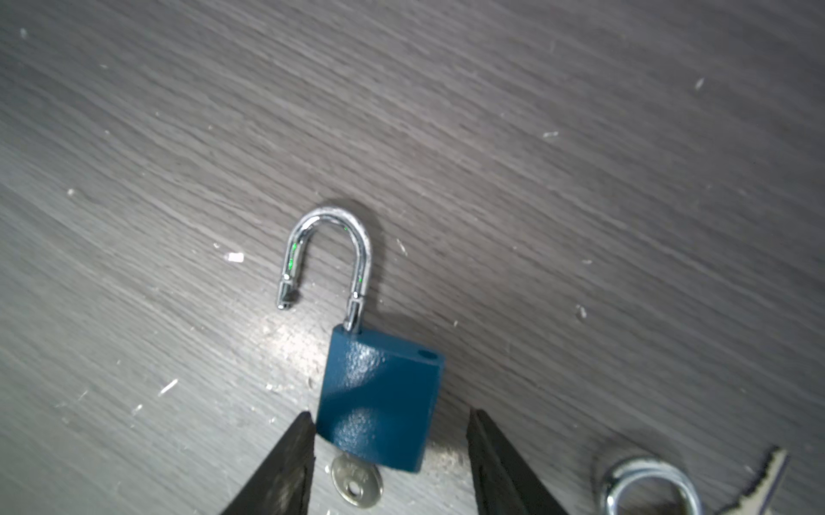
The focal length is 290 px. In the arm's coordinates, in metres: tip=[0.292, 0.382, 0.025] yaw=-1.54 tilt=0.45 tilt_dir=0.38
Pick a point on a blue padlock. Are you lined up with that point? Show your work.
Blue padlock: at (382, 374)
Going straight down, the gripper lands at: (390, 425)
Error right in the image ≈ -0.001 m
Error up in the image ≈ 0.019 m
Image right, in the arm's axes = (cos(yaw), sin(yaw)) = (cos(-1.54), sin(-1.54)) = (0.031, -1.000)
Image up, in the arm's axes = (-sin(yaw), cos(yaw)) = (1.000, 0.031)
Move = error right * image right + error up * image up = -0.001 * (0.031, -1.000) + 0.019 * (1.000, 0.031) = (0.019, 0.002) m
Goal = tip + move = (0.292, 0.382) + (0.019, 0.002) = (0.311, 0.384) m
Distance to move = sqrt(0.019^2 + 0.002^2) = 0.019 m
Lined up (within 0.02 m)? 0.019 < 0.02, so yes
